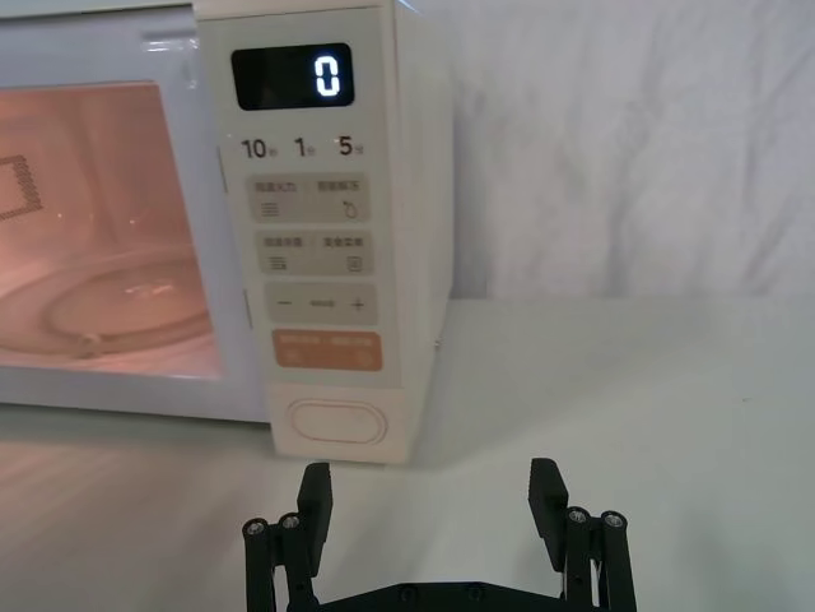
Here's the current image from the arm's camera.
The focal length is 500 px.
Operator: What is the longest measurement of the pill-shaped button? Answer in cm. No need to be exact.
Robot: 6 cm
